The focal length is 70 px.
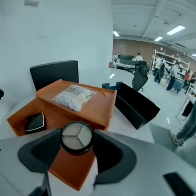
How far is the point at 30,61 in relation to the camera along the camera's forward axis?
27.0cm

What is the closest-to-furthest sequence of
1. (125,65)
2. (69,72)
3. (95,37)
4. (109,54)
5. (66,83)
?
(66,83) → (69,72) → (95,37) → (109,54) → (125,65)

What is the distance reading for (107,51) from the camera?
4.746 feet

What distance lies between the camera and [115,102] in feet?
1.003

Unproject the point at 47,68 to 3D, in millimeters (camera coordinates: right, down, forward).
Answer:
(-221, -138, 260)

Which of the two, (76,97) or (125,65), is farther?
(125,65)

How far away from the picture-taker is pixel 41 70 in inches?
9.73

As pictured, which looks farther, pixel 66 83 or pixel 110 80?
pixel 110 80

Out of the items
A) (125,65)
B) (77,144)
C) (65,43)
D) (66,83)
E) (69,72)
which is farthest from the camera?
(125,65)

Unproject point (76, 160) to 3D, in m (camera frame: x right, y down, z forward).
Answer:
(-0.037, 0.136, 0.128)

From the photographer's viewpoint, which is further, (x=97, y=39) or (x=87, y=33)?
(x=97, y=39)

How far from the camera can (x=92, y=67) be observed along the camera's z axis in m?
1.020

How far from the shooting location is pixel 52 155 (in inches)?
2.72

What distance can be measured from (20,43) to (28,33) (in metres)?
0.080

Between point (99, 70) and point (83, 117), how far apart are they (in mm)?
735

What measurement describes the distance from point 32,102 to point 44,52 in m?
0.365

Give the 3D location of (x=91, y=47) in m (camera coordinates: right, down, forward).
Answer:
(-0.058, -0.637, 0.825)

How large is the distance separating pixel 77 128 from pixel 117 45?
5.920 meters

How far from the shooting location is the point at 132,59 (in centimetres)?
328.3

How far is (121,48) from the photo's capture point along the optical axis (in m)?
4.530

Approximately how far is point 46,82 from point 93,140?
0.334 m

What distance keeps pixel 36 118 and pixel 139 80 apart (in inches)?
59.76

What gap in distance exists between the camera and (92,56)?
0.934 metres
